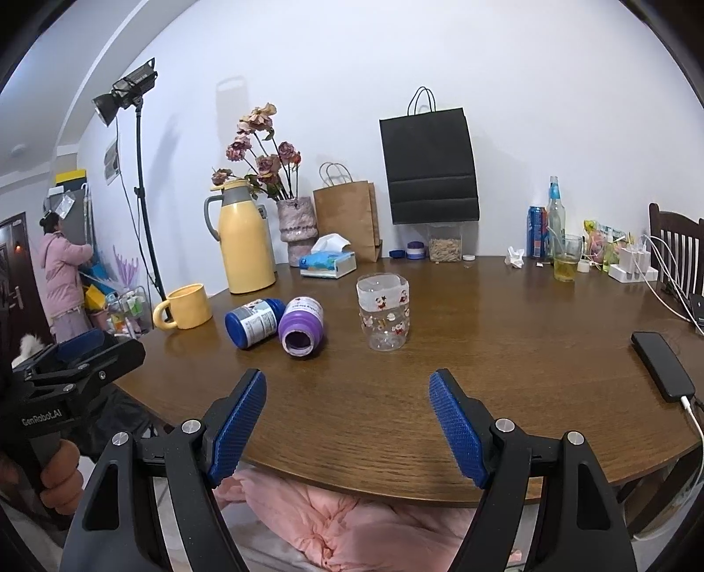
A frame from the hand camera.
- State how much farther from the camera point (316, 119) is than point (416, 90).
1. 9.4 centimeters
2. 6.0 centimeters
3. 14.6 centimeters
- 3
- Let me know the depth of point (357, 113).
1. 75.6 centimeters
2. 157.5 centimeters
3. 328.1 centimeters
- 1
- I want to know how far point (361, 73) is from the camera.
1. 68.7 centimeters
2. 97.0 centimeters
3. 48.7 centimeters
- 1
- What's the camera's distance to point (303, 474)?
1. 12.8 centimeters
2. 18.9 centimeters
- 2
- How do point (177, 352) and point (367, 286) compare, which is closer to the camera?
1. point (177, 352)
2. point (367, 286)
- 2
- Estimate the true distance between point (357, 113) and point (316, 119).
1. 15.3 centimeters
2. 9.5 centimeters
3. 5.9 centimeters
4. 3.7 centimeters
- 1
